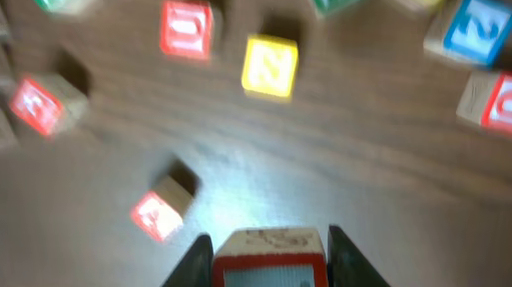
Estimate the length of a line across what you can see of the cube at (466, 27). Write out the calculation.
True size ≈ 3.8 cm
Edge pixels: (439, 14), (502, 45)
Size in the image = √((502 - 439)² + (45 - 14)²) = 70 px
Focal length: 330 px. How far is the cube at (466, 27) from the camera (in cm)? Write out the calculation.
Distance = focal length · true size / size in the image = 330 · 3.8 / 70 = 17.9 cm
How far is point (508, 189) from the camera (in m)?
0.23
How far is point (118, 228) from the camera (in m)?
0.28
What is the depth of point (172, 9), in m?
0.19
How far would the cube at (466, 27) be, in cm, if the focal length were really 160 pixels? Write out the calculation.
Distance = focal length · true size / size in the image = 160 · 3.8 / 70 = 8.7 cm
